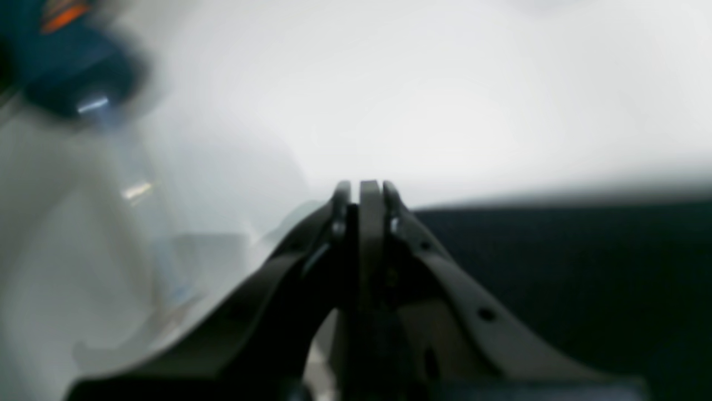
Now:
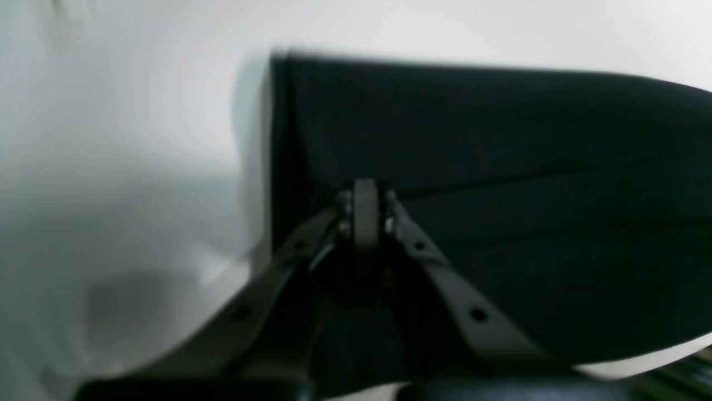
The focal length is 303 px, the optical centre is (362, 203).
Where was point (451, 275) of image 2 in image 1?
on the gripper
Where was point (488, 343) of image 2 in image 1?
on the gripper
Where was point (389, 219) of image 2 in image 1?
on the gripper
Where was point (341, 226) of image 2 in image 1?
on the gripper
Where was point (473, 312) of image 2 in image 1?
on the gripper
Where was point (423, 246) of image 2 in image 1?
on the gripper
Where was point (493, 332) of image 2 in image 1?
on the gripper
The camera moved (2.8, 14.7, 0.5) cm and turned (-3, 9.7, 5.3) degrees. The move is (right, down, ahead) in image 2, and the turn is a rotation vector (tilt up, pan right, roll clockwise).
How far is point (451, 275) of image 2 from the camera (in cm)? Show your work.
Match in image 1: it moves with the camera, so can't triangulate
Estimated depth ≈ 7.5 cm
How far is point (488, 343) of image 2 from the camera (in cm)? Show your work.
Match in image 1: it moves with the camera, so can't triangulate
Estimated depth ≈ 5.6 cm
